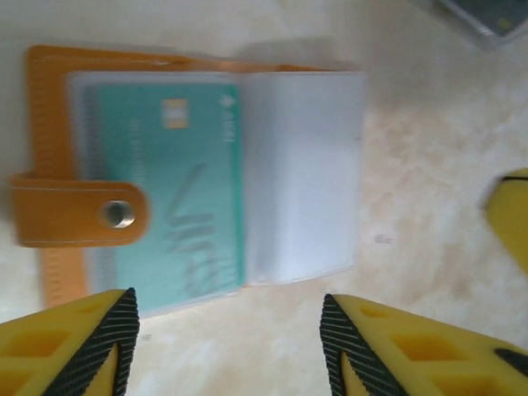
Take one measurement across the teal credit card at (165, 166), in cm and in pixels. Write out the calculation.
Actual size ≈ 8.9 cm
Edges: (163, 83), (169, 306)
Apparent size = √((169 − 163)² + (306 − 83)²) = 223 px
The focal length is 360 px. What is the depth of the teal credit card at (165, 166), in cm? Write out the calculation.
Depth = focal length × actual size / apparent size = 360 × 8.9 / 223 = 14.4 cm
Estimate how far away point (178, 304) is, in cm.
15.0
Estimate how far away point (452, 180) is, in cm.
26.0
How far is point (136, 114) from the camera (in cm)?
13.1
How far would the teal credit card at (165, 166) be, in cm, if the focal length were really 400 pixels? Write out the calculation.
Depth = focal length × actual size / apparent size = 400 × 8.9 / 223 = 16.0 cm
